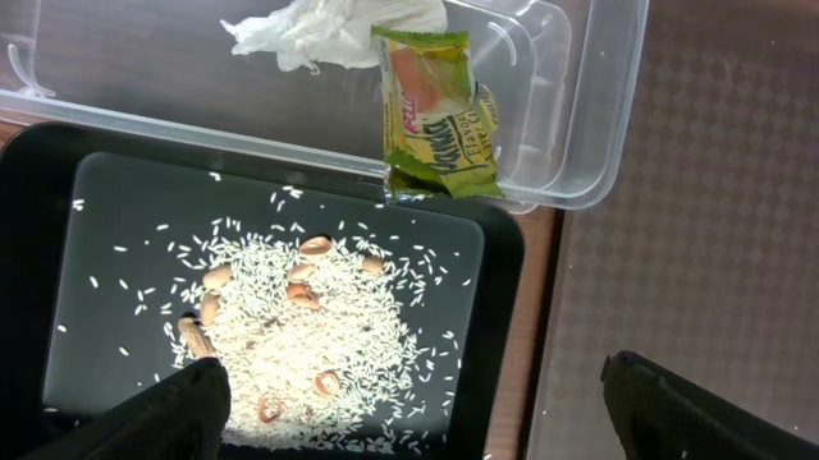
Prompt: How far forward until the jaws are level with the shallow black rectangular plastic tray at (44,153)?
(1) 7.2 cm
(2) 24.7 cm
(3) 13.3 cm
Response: 3

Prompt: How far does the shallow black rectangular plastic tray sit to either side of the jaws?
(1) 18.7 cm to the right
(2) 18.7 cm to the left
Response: 2

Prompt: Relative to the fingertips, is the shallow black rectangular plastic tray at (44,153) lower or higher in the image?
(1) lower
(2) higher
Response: 2

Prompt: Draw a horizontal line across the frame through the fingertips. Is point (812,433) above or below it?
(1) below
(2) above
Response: 1

